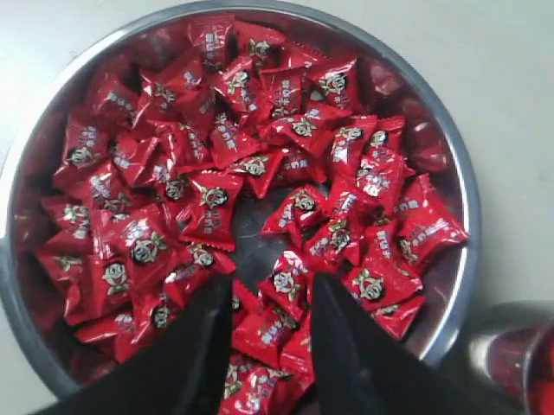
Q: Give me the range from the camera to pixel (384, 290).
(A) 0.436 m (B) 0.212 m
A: B
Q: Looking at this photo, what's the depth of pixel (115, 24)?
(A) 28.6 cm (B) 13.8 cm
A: A
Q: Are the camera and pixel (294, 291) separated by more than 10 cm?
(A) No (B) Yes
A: B
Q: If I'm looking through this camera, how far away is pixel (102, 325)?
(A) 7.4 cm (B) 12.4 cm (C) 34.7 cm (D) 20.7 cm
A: D
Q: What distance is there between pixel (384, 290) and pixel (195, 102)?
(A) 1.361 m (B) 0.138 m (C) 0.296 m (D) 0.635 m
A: B
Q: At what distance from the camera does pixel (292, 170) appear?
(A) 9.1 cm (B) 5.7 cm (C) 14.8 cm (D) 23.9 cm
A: D
